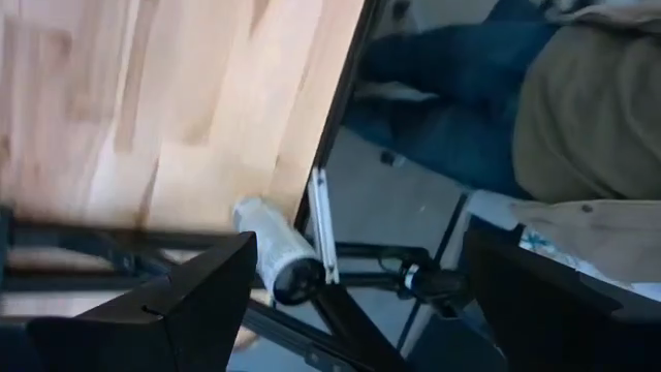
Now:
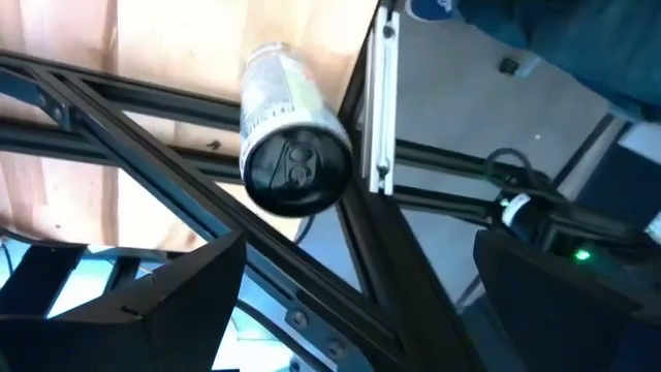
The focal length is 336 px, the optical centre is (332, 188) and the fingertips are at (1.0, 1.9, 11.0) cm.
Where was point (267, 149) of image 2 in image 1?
[284, 273]
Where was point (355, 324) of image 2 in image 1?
[342, 354]
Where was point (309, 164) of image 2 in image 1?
[303, 276]
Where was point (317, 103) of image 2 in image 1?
[302, 240]
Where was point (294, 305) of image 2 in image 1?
[309, 350]
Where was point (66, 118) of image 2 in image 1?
[132, 264]
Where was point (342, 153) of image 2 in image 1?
[319, 268]
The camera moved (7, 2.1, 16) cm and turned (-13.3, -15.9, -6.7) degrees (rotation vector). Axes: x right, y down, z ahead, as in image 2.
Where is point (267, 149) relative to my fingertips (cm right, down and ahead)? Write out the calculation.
In image 1: (284, 273)
Lens distortion: small
Corrected for the turn = (284, 273) rotated by (13.3, 15.9, 6.7) degrees = (373, 192)
Shift in x = 373 - 267 = 106 px
Pixels from centre = 373 - 332 = 41 px
Depth = (focal length * move right - pixels from centre * move ahead) / shift = (336 * 7 - 41 * 16) / 106 = (2352 - 656) / 106 = 1696 / 106 = 16.0 cm
Right of the camera = (x - centre x) * depth / focal length = (267 - 332) * 16.0 / 336 = -3.1 cm
Down from the camera = (y - centre y) * depth / focal length = (149 - 188) * 16.0 / 336 = -1.9 cm
Offset = (right, down, depth) - fingertips = (-3.1, -1.9, 16.0) - (1.0, 1.9, 11.0) = (-4.1, -3.8, 5.0) cm
Is that point where the fingertips would close? no
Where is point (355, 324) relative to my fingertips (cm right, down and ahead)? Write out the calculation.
In image 1: (342, 354)
Lens distortion: small
Corrected for the turn = (342, 354) rotated by (13.3, 15.9, 6.7) degrees = (419, 275)
Shift in x = 419 - 355 = 64 px
Pixels from centre = 419 - 332 = 87 px
Depth = (focal length * move right - pixels from centre * move ahead) / shift = (336 * 7 - 87 * 16) / 64 = (2352 - 1392) / 64 = 960 / 64 = 15.0 cm
Right of the camera = (x - centre x) * depth / focal length = (355 - 332) * 15.0 / 336 = 1.0 cm
Down from the camera = (y - centre y) * depth / focal length = (324 - 188) * 15.0 / 336 = 6.1 cm
Offset = (right, down, depth) - fingertips = (1.0, 6.1, 15.0) - (1.0, 1.9, 11.0) = (0.0, 4.2, 4.0) cm
Is that point where the fingertips would close? no
